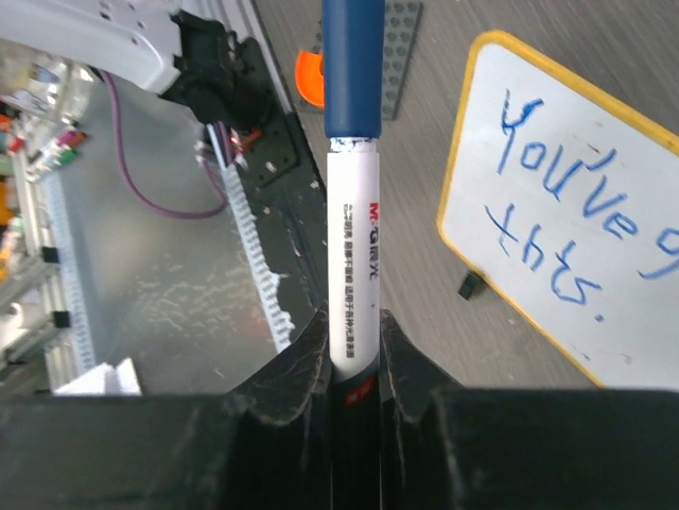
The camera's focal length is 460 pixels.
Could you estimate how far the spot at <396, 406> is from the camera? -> 7.1 centimeters
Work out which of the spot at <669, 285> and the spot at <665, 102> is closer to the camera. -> the spot at <669, 285>
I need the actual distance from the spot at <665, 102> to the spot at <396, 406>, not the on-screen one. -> 41.7 centimeters
